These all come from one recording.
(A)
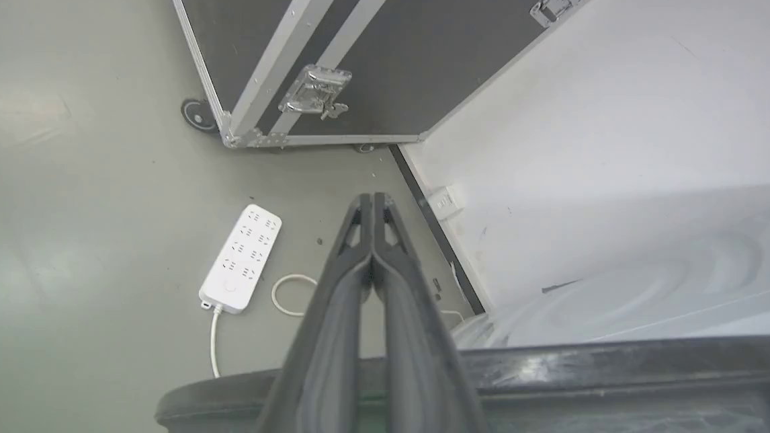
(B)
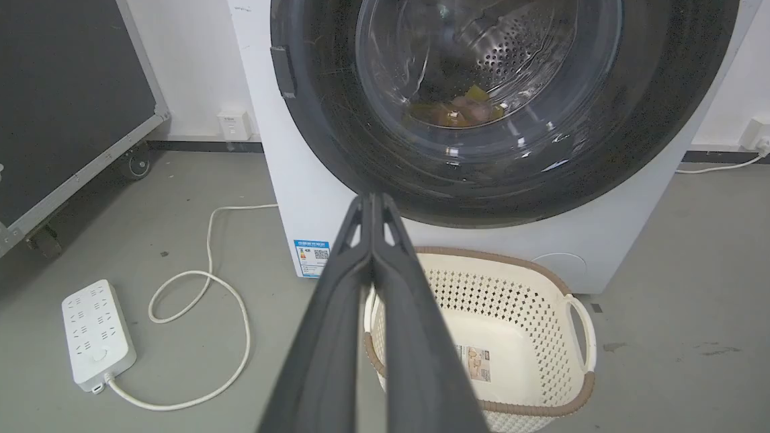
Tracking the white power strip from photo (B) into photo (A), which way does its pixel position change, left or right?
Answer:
right
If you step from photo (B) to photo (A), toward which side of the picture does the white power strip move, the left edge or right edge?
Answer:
right edge
